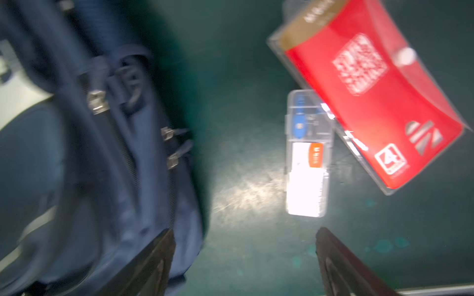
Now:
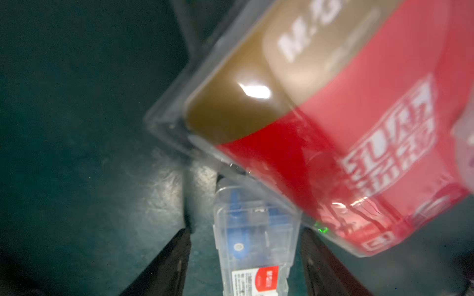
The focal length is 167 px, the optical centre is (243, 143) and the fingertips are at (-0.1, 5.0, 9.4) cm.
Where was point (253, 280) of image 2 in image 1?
[307, 153]
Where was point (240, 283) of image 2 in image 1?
[298, 154]
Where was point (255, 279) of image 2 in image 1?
[308, 153]
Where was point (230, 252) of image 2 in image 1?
[294, 130]
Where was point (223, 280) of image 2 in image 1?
[288, 154]
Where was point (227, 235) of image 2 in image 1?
[293, 114]
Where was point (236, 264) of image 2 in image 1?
[296, 140]
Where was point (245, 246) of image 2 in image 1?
[303, 126]
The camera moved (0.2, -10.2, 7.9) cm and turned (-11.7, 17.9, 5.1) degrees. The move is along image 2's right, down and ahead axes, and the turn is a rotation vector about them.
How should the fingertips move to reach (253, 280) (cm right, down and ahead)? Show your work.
In image 1: (307, 153)
Lens distortion: small
Without the rotation = (307, 153) rotated by (11.7, -17.9, -5.1) degrees = (251, 116)
Disparity in y = 116 - 280 = -164 px
Pixels from centre = 116 - 143 = -27 px
Depth = (focal length × move down - pixels from centre × move ahead) / disparity = (167 × (-10.2) - (-27) × 7.9) / (-164) = (-1703.4 - (-213.3)) / (-164) = -1490.1 / (-164) = 9.1 cm
Right of the camera ≈ 0.5 cm
Down from the camera ≈ 7.0 cm
Offset = (right, down, depth) - fingertips = (0.5, 7.0, 9.1) - (-0.1, 5.0, 9.4) = (0.6, 2.0, -0.3) cm
Would the fingertips close on that exact spot? maybe
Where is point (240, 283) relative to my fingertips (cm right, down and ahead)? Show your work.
In image 1: (298, 154)
Lens distortion: small
Without the rotation = (298, 154) rotated by (11.7, -17.9, -5.1) degrees = (243, 117)
Disparity in y = 117 - 283 = -166 px
Pixels from centre = 117 - 143 = -26 px
Depth = (focal length × move down - pixels from centre × move ahead) / disparity = (167 × (-10.2) - (-26) × 7.9) / (-166) = (-1703.4 - (-205.4)) / (-166) = -1498 / (-166) = 9.0 cm
Right of the camera ≈ -0.2 cm
Down from the camera ≈ 7.1 cm
Offset = (right, down, depth) - fingertips = (-0.2, 7.1, 9.0) - (-0.1, 5.0, 9.4) = (-0.1, 2.1, -0.4) cm
Would the fingertips close on that exact spot? maybe
